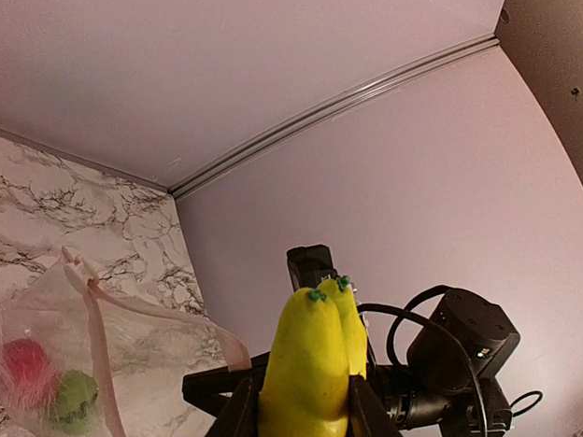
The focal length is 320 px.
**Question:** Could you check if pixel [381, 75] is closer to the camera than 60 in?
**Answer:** Yes.

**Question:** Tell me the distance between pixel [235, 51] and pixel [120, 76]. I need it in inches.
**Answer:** 7.6 in.

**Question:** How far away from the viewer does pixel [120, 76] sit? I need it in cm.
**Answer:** 40.9 cm.

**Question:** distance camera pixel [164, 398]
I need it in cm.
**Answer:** 45.1 cm.

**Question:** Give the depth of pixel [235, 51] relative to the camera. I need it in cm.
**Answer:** 47.2 cm.

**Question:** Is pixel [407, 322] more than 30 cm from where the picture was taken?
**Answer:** Yes.

